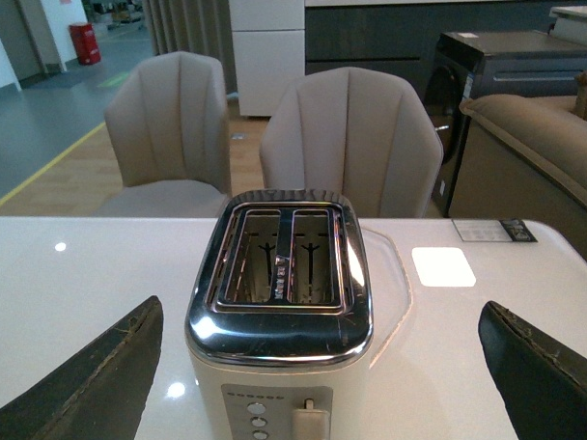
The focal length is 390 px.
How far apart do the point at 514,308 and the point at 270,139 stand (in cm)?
71.4

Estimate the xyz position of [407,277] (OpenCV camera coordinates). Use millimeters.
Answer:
(186, 94, 625)

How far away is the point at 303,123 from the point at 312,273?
0.716 metres

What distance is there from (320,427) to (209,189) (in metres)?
1.278

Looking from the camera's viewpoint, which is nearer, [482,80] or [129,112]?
[129,112]

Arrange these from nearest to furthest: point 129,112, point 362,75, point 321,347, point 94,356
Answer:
point 94,356 → point 321,347 → point 362,75 → point 129,112

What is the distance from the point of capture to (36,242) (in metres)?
0.724

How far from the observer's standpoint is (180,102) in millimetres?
1399

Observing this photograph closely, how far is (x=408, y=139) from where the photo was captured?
1068 mm

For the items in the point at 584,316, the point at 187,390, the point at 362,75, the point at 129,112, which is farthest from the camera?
the point at 129,112

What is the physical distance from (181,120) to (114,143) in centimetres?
26.4

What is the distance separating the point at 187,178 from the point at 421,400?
4.283 ft

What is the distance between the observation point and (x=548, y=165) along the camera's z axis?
47.59 inches

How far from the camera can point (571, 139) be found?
1.164m

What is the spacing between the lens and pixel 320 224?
44.0 centimetres

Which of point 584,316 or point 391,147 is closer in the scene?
point 584,316

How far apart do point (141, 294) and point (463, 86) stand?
1830mm

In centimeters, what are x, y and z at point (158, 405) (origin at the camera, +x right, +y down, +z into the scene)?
(-15.8, 21.8, 44.1)

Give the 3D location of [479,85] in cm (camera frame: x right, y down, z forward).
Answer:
(84.7, -61.4, 176.0)

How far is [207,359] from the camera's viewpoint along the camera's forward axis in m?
0.277

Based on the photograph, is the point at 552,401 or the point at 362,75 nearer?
the point at 552,401

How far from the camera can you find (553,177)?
117.9 cm

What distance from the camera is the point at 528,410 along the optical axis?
82 millimetres
